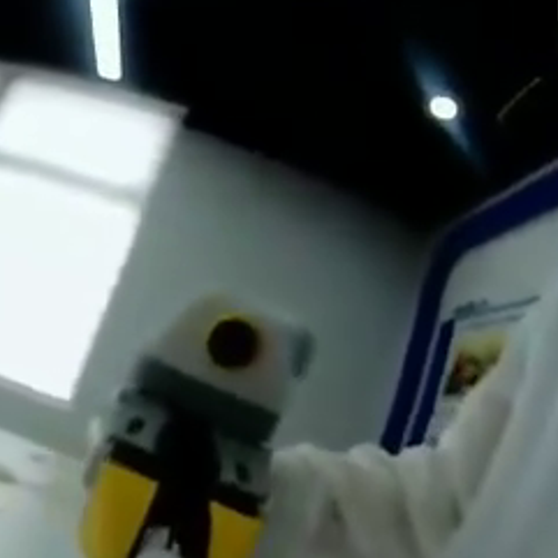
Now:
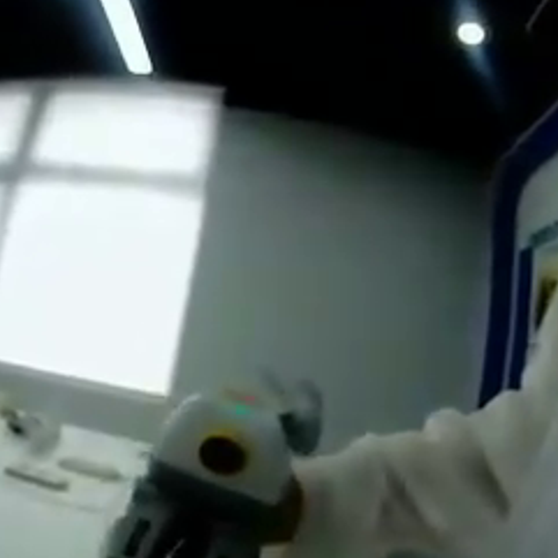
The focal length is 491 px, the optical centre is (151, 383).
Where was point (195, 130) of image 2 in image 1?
[149, 144]
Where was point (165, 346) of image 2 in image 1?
[76, 352]
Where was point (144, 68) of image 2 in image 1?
[114, 73]
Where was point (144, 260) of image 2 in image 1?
[71, 263]
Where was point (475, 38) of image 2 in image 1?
[447, 113]
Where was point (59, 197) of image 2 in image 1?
[0, 184]
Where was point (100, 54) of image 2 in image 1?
[74, 50]
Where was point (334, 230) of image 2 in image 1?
[264, 267]
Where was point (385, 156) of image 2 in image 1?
[329, 205]
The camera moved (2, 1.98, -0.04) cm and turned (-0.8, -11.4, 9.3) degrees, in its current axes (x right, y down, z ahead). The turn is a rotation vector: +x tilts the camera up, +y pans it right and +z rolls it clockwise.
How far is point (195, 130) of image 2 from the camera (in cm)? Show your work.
In image 1: (149, 144)
Lens distortion: too large to triangulate
Depth ≈ 235.5 cm
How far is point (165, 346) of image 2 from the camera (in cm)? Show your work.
In image 1: (76, 352)
Lens distortion: small
With the camera's turn undone = (76, 352) rotated by (0.8, 11.4, -9.3) degrees = (169, 350)
Parallax in x = 169 − 165 = 4 px, too small to triangulate
Depth ≈ 240.9 cm
